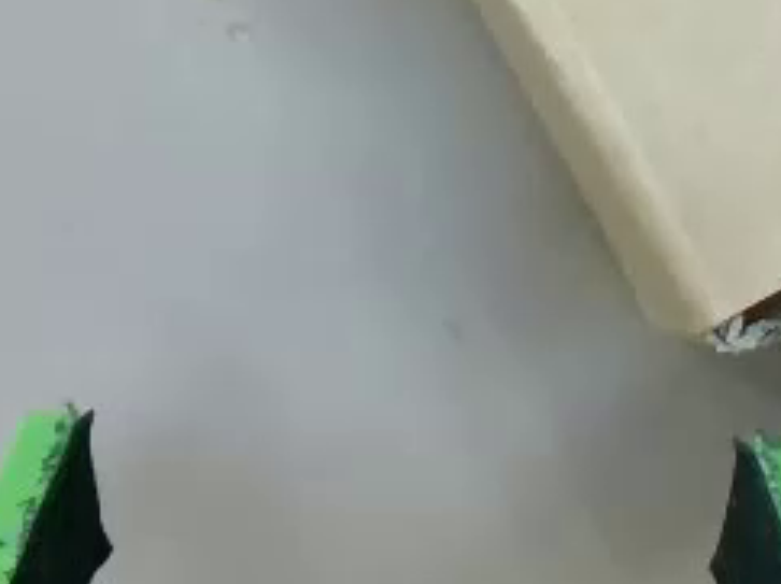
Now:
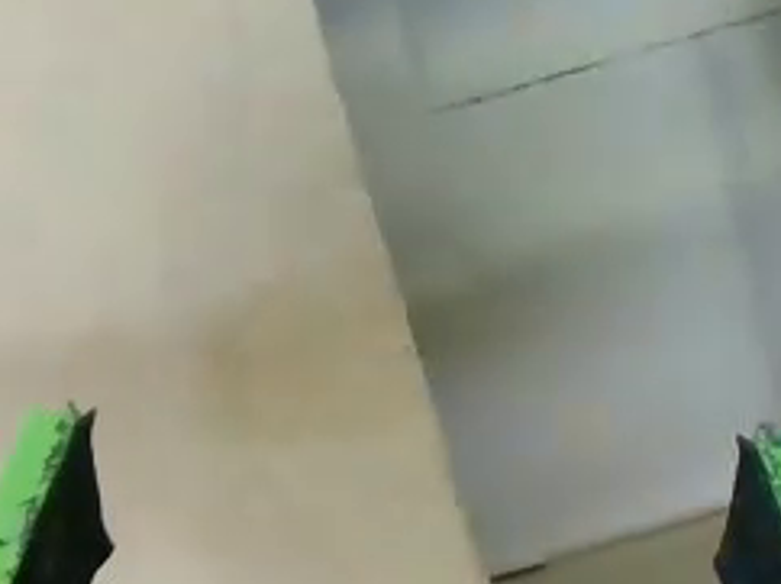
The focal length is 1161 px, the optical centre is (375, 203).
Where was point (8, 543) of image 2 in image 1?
on the gripper
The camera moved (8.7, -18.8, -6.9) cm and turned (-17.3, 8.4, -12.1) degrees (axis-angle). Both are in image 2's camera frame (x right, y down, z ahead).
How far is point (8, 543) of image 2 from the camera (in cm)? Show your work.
In image 1: it moves with the camera, so can't triangulate
Estimated depth ~ 11.6 cm
